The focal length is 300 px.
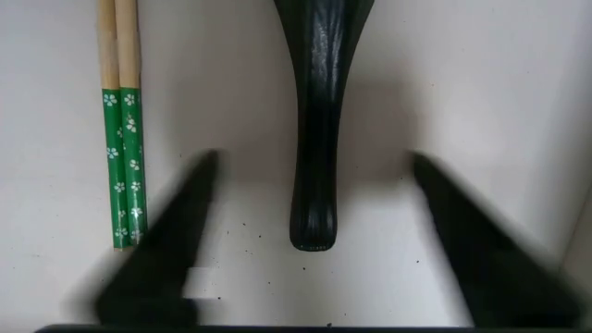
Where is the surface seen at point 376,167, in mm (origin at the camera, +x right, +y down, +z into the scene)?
(42, 2, 151)

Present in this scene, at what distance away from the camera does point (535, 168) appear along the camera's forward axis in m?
0.151

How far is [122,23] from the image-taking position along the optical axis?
13.1cm

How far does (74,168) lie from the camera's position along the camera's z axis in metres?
0.152

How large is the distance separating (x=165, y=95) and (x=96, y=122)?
0.037 m

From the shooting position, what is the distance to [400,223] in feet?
0.525

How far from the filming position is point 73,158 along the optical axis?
150mm

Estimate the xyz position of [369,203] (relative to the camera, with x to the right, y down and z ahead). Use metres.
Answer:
(0.040, 0.020, 0.157)

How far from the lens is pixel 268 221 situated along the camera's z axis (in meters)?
0.161

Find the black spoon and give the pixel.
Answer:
[322,74]

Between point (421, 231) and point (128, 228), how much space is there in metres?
0.154

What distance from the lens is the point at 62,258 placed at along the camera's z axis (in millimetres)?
163

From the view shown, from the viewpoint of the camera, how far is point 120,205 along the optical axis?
5.82 inches

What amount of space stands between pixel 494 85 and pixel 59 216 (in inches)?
9.05

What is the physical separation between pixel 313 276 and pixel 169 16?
151mm
